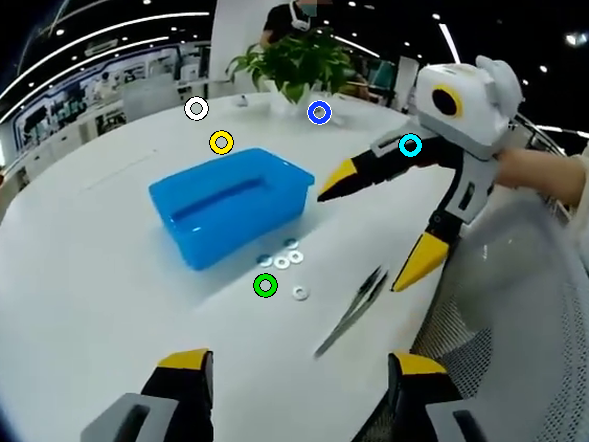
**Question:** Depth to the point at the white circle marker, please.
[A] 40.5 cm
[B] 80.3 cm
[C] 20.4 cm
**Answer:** [B] 80.3 cm

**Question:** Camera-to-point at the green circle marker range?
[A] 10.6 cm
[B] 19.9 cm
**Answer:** [B] 19.9 cm

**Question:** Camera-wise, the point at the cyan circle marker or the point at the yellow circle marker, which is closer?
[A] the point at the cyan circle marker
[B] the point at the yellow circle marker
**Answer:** [A] the point at the cyan circle marker

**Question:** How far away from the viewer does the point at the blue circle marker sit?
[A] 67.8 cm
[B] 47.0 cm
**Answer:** [A] 67.8 cm

